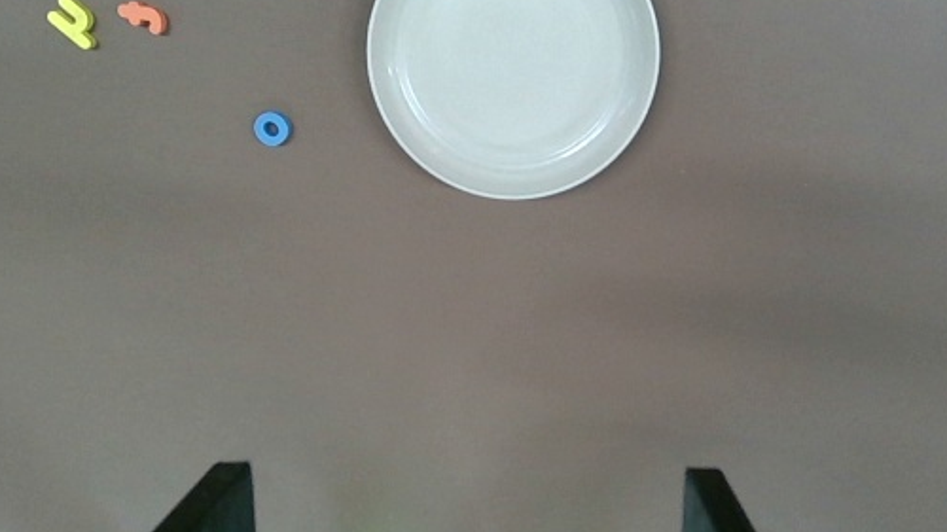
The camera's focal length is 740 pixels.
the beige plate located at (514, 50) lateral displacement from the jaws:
Right 8 mm
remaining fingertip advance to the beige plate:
371 mm
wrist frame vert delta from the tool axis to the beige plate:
Up 135 mm
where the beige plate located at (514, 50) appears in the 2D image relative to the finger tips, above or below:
Above
